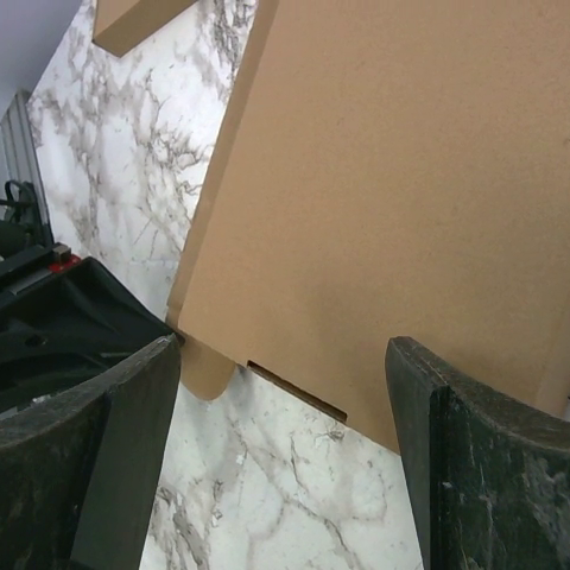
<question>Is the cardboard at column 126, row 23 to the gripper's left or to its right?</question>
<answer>Pretty sure it's left.</answer>
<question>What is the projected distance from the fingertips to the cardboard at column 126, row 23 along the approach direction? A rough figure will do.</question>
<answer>Around 41 cm forward.</answer>
